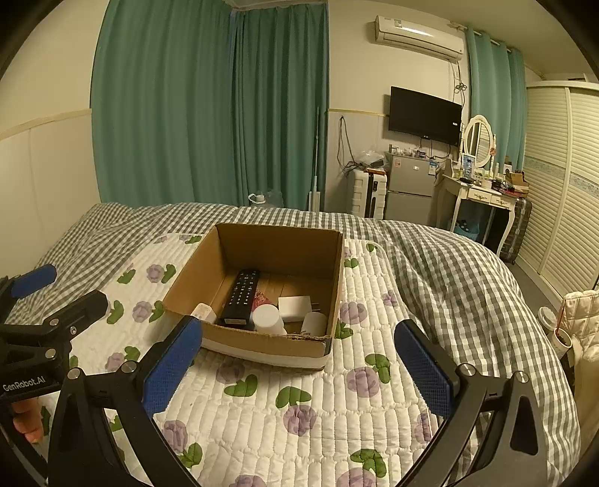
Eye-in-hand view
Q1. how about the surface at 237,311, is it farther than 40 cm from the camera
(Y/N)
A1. N.

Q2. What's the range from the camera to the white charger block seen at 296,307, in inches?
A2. 13.9 in.

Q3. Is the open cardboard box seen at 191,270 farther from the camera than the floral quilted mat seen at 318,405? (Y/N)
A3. Y.

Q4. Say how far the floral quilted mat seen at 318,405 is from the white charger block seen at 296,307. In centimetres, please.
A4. 15.5 cm.

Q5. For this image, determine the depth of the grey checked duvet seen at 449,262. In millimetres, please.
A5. 351 mm.

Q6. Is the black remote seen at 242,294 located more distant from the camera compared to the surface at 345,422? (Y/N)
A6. Y.

